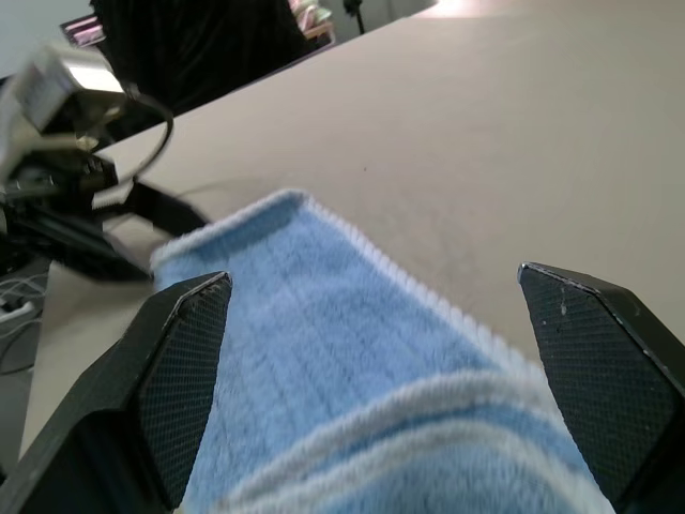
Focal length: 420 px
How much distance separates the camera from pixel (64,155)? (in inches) 9.3 inches or so.
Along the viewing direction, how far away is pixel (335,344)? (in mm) Maybe 172 millimeters.
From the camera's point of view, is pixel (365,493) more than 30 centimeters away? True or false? False.
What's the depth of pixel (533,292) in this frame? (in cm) Looks like 9.8 centimeters.
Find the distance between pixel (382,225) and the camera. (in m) Pixel (382,225) sits about 0.244 meters away.
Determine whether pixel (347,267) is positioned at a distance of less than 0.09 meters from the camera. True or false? False.
